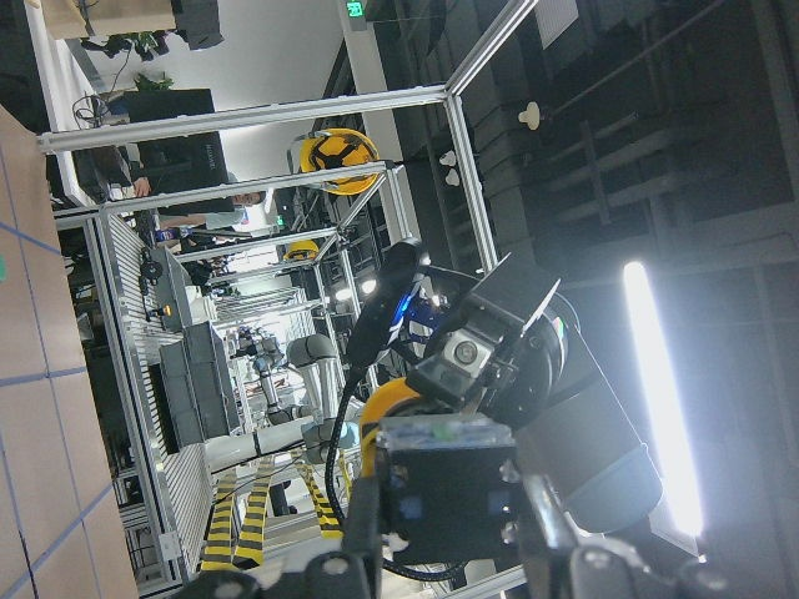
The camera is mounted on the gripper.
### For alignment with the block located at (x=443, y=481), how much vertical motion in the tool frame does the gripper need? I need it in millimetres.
Go 17 mm up.

